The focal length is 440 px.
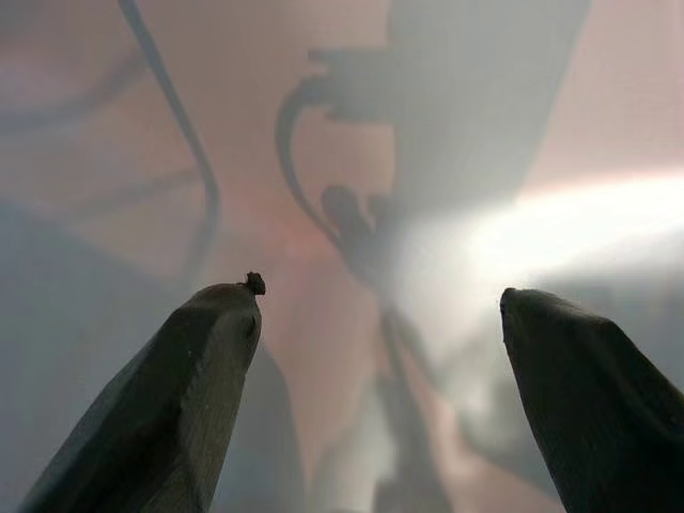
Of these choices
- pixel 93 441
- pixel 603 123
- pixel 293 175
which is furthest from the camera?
pixel 293 175

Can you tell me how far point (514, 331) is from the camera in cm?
9.6

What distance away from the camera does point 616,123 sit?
0.129 m

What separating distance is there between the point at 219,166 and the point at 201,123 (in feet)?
0.094

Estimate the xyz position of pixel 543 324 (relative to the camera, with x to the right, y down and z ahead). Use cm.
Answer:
(3.9, 1.3, 8.3)

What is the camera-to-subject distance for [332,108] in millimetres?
151

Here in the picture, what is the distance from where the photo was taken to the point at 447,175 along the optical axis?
172 mm

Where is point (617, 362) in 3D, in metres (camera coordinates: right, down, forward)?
(0.042, 0.016, 0.066)

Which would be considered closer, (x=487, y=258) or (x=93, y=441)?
(x=93, y=441)

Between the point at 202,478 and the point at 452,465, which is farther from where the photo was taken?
the point at 452,465

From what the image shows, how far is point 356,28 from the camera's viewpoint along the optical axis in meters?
0.121

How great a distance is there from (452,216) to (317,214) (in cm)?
6.7

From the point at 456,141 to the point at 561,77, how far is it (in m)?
0.041

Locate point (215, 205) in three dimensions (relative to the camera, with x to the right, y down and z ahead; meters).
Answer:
(-0.065, -0.026, 0.217)

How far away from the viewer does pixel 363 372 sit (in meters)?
0.200

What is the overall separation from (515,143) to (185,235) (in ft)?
0.503

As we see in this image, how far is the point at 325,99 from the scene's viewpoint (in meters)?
0.148

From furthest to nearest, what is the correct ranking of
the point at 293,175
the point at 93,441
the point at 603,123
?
1. the point at 293,175
2. the point at 603,123
3. the point at 93,441

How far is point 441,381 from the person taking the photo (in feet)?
0.570

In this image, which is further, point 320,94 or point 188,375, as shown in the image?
point 320,94

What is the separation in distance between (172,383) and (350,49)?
107mm

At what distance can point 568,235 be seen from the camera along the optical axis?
15.9 centimetres
